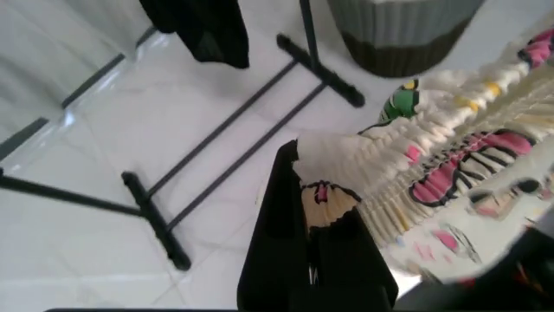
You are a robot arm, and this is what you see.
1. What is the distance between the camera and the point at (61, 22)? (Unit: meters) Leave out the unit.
0.968
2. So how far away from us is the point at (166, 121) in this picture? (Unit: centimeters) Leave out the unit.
102.1
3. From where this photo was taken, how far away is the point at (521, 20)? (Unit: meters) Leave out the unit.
0.821
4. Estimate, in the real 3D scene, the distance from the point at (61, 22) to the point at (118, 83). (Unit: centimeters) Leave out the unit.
26.4
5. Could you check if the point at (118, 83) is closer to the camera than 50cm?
No
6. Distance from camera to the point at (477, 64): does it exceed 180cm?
No
